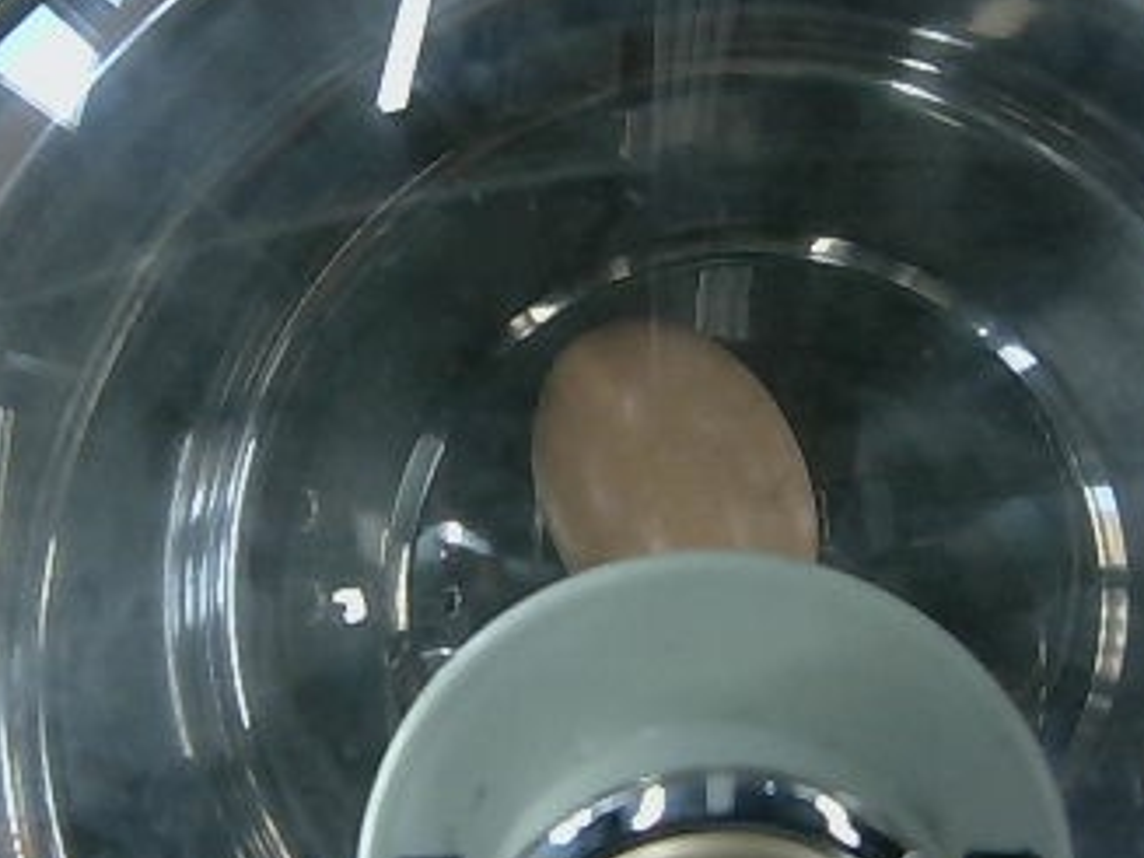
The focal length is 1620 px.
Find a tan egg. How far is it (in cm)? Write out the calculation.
Pixel: (662, 446)
Endpoints: (532, 448), (790, 436)
Size in pixels = √((790 - 532)² + (448 - 436)²) = 258 px
Physical size ≈ 4.4 cm
Distance = focal length × physical size / size in pixels = 1620 × 4.4 / 258 = 27.6 cm
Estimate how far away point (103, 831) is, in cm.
22.9
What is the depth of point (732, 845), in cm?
13.6
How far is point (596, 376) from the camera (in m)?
0.270
